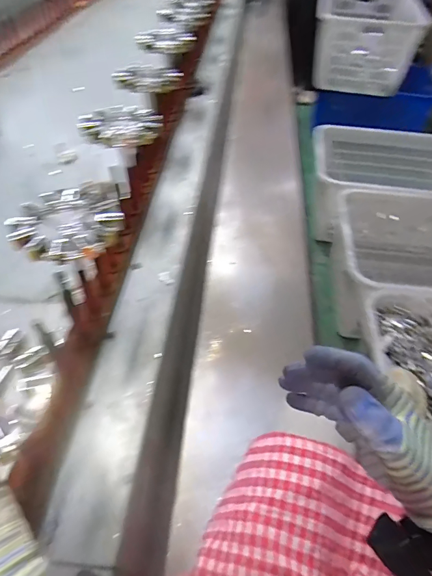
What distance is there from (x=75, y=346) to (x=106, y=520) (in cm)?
22.4

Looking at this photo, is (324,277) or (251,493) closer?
(251,493)

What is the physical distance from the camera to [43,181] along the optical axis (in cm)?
81.6

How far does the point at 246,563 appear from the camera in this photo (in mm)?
423

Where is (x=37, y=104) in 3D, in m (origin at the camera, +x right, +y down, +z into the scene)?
(-0.506, -0.520, 1.051)

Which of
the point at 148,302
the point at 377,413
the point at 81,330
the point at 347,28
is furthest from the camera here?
the point at 347,28

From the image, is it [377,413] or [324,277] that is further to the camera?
[324,277]

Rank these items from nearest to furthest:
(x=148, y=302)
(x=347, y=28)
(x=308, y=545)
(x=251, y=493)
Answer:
(x=308, y=545) < (x=251, y=493) < (x=148, y=302) < (x=347, y=28)

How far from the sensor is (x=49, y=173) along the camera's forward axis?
0.847 meters

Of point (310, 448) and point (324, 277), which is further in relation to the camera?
point (324, 277)

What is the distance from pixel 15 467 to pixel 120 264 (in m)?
0.333

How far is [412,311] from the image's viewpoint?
117.2 cm

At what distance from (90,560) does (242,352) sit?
462mm

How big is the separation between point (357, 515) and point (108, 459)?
1.089 feet

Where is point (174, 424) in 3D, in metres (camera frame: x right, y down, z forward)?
(-0.072, 0.237, 0.643)

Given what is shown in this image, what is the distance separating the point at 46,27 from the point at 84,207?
1.343 metres

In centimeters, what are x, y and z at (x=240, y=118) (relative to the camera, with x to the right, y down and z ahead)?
(8.9, -62.1, 136.2)

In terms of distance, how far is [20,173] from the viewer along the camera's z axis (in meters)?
0.844

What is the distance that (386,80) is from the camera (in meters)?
1.732

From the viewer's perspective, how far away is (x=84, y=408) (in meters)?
0.494

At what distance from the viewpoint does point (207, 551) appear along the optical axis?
1.491 ft

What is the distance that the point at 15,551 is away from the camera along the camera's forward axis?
252 mm

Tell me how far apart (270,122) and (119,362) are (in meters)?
1.079
